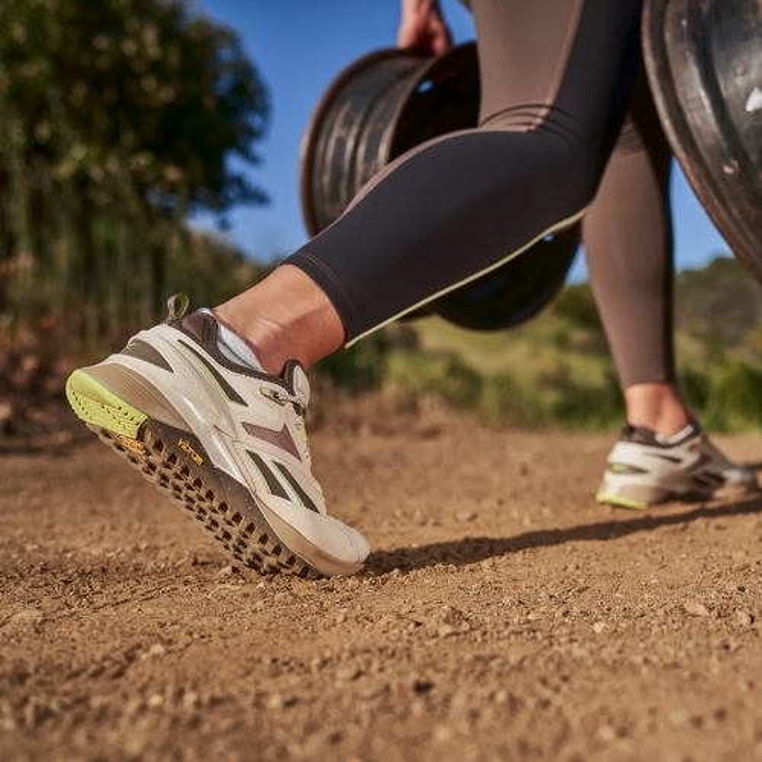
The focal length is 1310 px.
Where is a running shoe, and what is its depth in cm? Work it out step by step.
Position in the image: (218, 444)
Edges: (124, 349), (355, 572)
Size in the image = sqrt((355 - 124)^2 + (572 - 349)^2) = 321 px
Actual size ≈ 24.0 cm
Depth = focal length * actual size / size in the image = 1310 * 24.0 / 321 = 97.9 cm
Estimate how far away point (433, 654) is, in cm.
82.0
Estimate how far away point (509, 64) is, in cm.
113.4
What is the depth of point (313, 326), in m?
1.00
